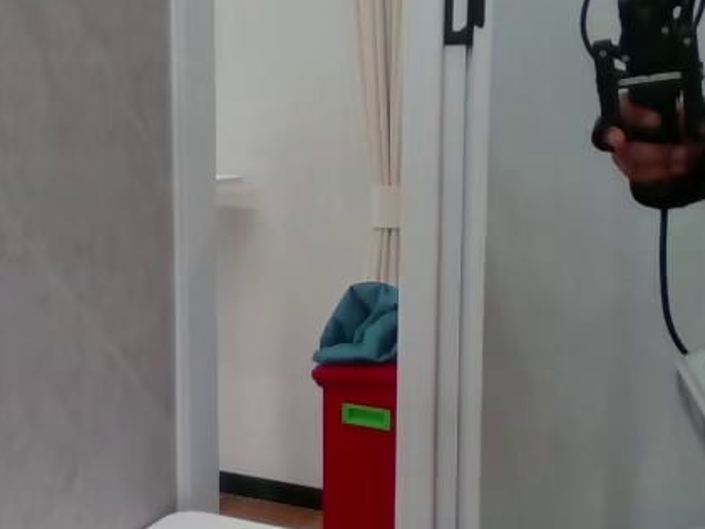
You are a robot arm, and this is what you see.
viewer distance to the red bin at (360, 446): 6 feet
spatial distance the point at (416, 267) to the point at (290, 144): 4 feet
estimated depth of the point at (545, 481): 5 feet
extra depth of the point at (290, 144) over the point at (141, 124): 5 feet
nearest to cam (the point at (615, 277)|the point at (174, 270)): the point at (174, 270)
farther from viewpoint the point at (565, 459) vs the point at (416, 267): the point at (565, 459)
